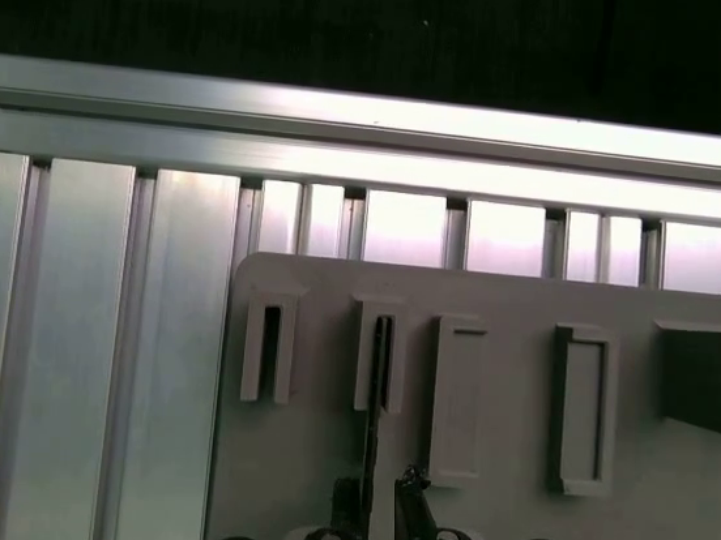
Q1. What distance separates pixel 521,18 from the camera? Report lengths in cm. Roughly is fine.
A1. about 107 cm

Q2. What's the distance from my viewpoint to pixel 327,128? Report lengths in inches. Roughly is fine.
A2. about 8 in

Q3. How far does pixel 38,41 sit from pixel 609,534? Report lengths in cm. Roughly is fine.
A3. about 118 cm

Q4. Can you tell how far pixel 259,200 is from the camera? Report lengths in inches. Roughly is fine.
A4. about 8 in

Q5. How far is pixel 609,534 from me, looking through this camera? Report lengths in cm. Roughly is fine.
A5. about 19 cm

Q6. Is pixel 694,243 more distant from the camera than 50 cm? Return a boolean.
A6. false

